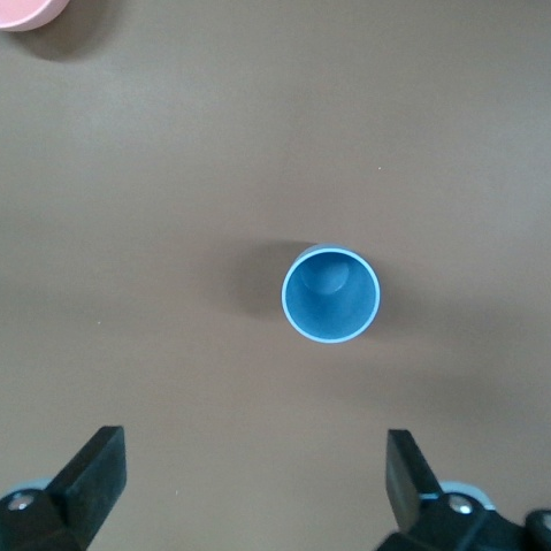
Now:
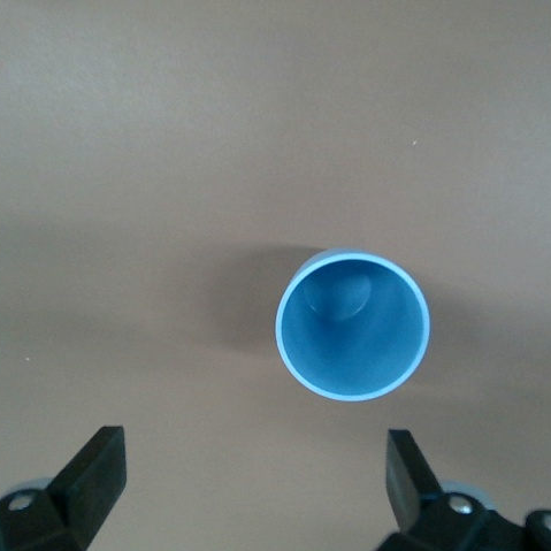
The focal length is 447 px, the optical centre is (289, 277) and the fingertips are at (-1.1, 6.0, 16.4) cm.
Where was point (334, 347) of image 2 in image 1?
[321, 313]
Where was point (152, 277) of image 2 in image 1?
[190, 262]
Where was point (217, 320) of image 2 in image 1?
[238, 294]
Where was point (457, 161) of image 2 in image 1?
[410, 182]
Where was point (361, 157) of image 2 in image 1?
[342, 178]
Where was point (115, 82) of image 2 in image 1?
[166, 124]
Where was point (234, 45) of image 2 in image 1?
[252, 98]
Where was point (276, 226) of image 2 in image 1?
[281, 226]
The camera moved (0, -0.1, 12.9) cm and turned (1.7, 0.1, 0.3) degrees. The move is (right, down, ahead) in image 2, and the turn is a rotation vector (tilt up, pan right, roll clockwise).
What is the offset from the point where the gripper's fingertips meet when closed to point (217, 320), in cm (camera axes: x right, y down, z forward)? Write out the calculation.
Match in image 1: (238, 294)
Lens distortion: small
Without the rotation = (238, 294) rotated by (-1.7, -0.1, -0.3) degrees = (237, 308)
Parallax in x = 237 - 217 = 20 px
Pixels from centre = 237 - 289 = -52 px
Depth = (focal length × move right - pixels from centre × move ahead) / parallax = (447 × 0 - (-52) × 12.9) / 20 = (0 - (-670.8)) / 20 = 670.8 / 20 = 33.5 cm
Right of the camera = (x - centre x) × depth / focal length = (217 - 289) × 33.5 / 447 = -5.4 cm
Down from the camera = (y - centre y) × depth / focal length = (320 - 277) × 33.5 / 447 = 3.2 cm
Offset = (right, down, depth) - fingertips = (-5.4, 3.2, 33.5) - (-1.1, 6.0, 16.4) = (-4.3, -2.8, 17.1) cm
Between the fingers? no
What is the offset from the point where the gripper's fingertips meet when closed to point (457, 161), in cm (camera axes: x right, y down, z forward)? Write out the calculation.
Match in image 1: (410, 182)
Lens distortion: small
Without the rotation = (410, 182) rotated by (-1.7, -0.1, -0.3) degrees = (408, 195)
Parallax in x = 408 - 457 = -49 px
Pixels from centre = 408 - 289 = 119 px
Depth = (focal length × move right - pixels from centre × move ahead) / parallax = (447 × 0 - 119 × 12.9) / (-49) = (0 - 1535.1) / (-49) = -1535.1 / (-49) = 31.3 cm
Right of the camera = (x - centre x) × depth / focal length = (457 - 289) × 31.3 / 447 = 11.8 cm
Down from the camera = (y - centre y) × depth / focal length = (161 - 277) × 31.3 / 447 = -8.1 cm
Offset = (right, down, depth) - fingertips = (11.8, -8.1, 31.3) - (-1.1, 6.0, 16.4) = (12.9, -14.1, 14.9) cm
Between the fingers? no
